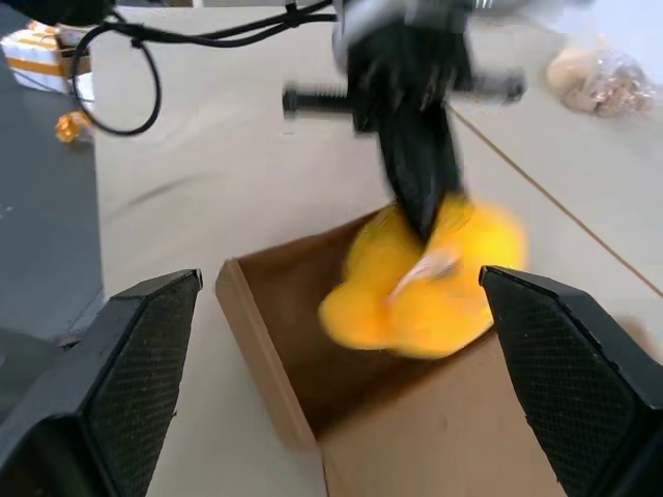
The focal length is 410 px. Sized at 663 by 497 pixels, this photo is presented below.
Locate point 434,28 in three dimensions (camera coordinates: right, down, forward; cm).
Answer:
(4.2, -8.5, 15.8)

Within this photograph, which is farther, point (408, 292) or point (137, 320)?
point (408, 292)

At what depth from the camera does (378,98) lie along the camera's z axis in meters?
0.175

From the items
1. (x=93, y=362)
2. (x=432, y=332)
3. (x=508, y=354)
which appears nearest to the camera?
(x=93, y=362)

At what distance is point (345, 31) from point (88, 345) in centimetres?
15.6

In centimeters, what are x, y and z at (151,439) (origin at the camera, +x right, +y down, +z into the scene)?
(-3.1, 3.4, 7.2)

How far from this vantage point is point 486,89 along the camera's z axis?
0.172 metres

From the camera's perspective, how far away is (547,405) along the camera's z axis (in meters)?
0.075

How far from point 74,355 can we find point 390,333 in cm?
11.9

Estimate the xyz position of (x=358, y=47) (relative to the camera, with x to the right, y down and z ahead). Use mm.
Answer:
(14, -82, 165)

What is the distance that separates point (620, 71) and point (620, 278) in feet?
1.020

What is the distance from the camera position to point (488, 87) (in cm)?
17.1

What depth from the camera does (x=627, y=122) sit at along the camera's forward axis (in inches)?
19.70

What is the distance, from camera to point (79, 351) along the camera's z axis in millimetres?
63

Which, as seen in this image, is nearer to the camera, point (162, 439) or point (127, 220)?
point (162, 439)

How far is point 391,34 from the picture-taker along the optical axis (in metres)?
0.160

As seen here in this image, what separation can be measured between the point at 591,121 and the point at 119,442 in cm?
59.5

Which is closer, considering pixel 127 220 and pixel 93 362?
pixel 93 362

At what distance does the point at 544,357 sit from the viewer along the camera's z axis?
0.250ft

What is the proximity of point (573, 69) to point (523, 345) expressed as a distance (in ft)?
1.875

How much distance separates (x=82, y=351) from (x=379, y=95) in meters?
0.150

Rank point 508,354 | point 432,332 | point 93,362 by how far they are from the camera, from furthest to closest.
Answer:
1. point 432,332
2. point 508,354
3. point 93,362

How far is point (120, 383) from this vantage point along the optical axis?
0.203 ft
